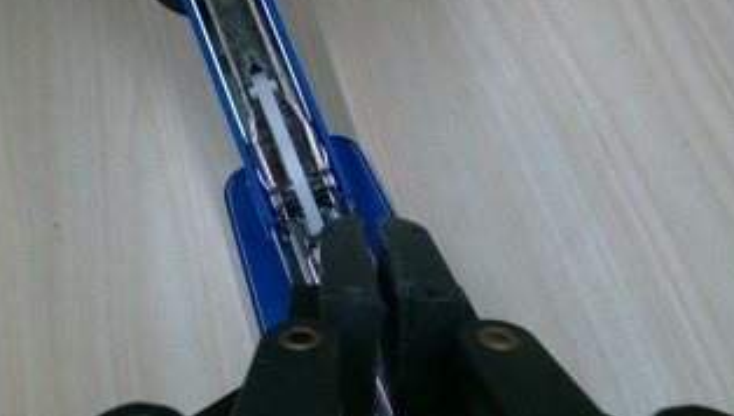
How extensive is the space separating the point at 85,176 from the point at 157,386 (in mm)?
82

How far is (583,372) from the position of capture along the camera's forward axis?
15.3cm

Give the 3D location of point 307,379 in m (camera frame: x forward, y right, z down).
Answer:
(0.061, -0.007, 0.021)

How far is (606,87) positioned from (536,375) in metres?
0.151

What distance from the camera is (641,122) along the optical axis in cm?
18.1

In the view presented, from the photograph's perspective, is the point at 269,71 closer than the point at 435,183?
Yes

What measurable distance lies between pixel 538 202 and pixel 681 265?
0.046 m

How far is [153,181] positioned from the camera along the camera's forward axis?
0.178 metres

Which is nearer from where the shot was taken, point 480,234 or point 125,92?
point 480,234

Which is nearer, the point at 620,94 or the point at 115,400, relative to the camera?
the point at 115,400

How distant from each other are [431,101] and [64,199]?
13.7cm

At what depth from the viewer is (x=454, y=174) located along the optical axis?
0.176 meters

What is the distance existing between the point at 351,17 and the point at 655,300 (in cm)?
14.3

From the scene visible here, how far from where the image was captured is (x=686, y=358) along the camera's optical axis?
0.154 metres

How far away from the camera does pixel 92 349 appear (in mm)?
158

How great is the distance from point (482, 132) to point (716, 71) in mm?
83

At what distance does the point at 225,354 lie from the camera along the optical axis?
15.7 centimetres

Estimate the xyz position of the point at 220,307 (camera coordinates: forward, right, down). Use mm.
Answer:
(162, -48, 33)

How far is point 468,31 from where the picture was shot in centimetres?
19.5

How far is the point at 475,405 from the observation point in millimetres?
64

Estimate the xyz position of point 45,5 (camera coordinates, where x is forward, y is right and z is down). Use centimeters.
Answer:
(20.6, -13.6, -8.6)
